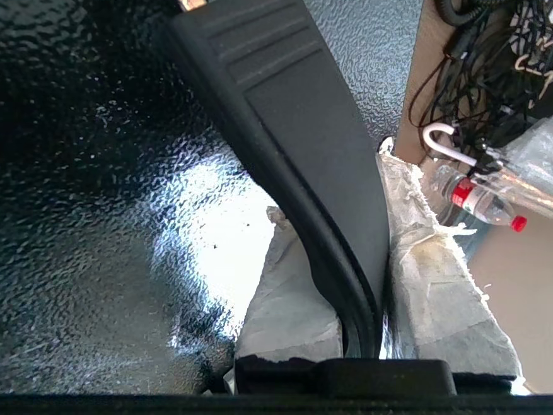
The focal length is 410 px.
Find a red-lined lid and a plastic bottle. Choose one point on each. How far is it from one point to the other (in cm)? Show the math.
Red-lined lid: pixel (518, 223), depth ≈ 79.8 cm
Plastic bottle: pixel (468, 195), depth ≈ 83.7 cm
Difference across the image ≈ 10.2 cm
Depth difference = 83.7 − 79.8 = 3.9 cm
Total distance = √(difference across the image² + depth difference²) = √(10.2² + 3.9²) = 10.9 cm
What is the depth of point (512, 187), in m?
0.719
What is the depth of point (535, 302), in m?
0.838
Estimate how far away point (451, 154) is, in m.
0.798
